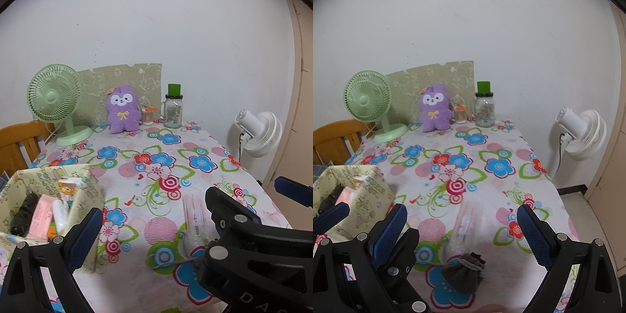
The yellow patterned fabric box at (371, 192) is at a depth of 22.3 cm.
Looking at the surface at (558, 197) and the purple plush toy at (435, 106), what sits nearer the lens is the surface at (558, 197).
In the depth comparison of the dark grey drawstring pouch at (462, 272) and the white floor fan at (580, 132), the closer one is the dark grey drawstring pouch.
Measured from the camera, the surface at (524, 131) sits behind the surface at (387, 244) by 70.9 cm.
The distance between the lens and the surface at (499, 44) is 52.3 cm.
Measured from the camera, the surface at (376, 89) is 41.6 cm away.
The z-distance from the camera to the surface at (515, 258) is 18.6 cm.
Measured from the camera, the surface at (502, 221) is 25.0 cm away.
